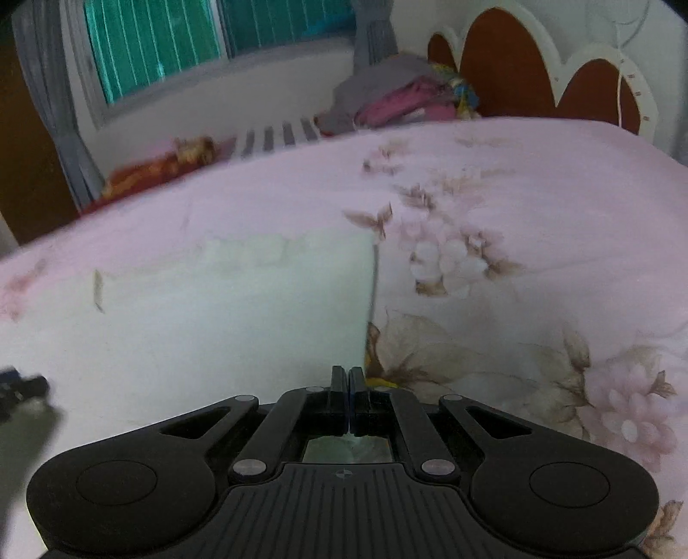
The z-distance from the camera to the spot at pixel (478, 93) is 108.3cm.
Of the two, the spot at pixel (154, 71) and the spot at pixel (503, 329), the farther is the spot at pixel (154, 71).
The distance between the camera and the spot at pixel (466, 237) comes out to 24.2cm.
The spot at pixel (106, 139) has a depth from the camera of 133.7cm.
